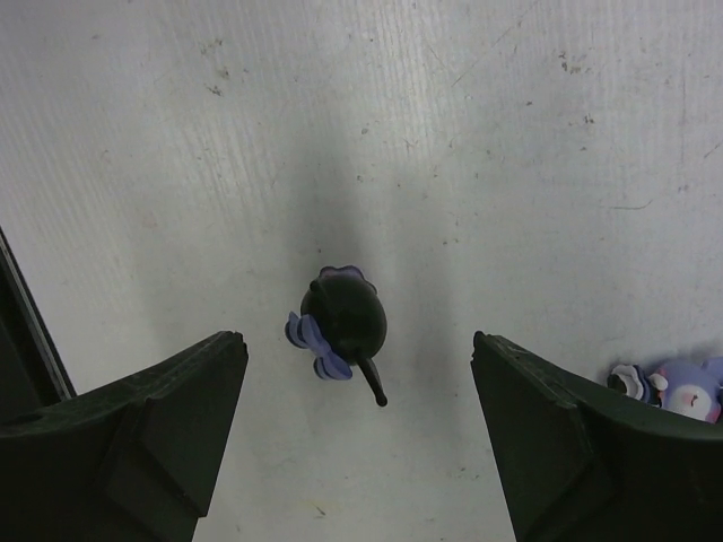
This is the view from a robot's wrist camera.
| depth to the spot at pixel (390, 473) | 0.247 m. |
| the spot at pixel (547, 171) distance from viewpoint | 0.202 m. |
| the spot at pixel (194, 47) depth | 0.183 m. |
